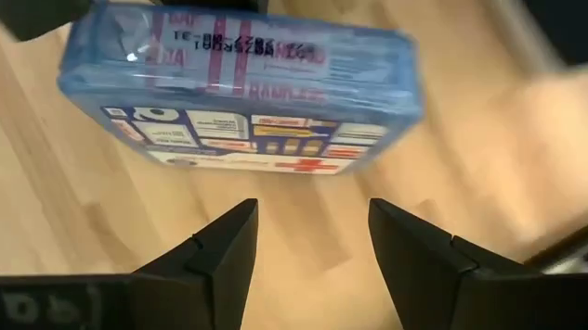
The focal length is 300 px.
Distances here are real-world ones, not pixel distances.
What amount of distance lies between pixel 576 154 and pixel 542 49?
0.377 ft

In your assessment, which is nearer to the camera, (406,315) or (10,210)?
(406,315)

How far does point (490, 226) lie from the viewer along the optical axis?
286 millimetres

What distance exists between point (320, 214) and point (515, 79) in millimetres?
231

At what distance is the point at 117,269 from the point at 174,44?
0.218 metres

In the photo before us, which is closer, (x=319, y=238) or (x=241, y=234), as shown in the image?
(x=241, y=234)

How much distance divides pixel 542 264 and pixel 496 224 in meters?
0.052

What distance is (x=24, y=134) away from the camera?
0.781 ft

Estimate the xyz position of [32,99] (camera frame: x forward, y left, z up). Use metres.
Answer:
(0.239, 0.211, 0.053)

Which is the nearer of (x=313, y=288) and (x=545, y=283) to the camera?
(x=545, y=283)

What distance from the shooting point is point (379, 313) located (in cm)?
27.0

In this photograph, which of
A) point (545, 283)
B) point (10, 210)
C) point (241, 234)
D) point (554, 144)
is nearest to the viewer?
point (545, 283)

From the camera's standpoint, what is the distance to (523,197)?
29.1 centimetres

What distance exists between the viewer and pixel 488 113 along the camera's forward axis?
0.287 metres

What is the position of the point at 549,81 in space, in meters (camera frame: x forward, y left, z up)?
(0.296, -0.252, 0.083)

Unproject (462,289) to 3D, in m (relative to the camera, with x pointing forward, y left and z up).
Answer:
(0.060, -0.034, -0.025)

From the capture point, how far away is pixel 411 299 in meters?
0.079

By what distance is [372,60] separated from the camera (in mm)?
108

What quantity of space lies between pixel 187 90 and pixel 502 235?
0.314m

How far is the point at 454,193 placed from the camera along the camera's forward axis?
0.282 m

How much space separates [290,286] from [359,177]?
113 mm

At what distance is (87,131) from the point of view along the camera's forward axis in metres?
0.244

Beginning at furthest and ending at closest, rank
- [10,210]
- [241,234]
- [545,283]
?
1. [10,210]
2. [241,234]
3. [545,283]
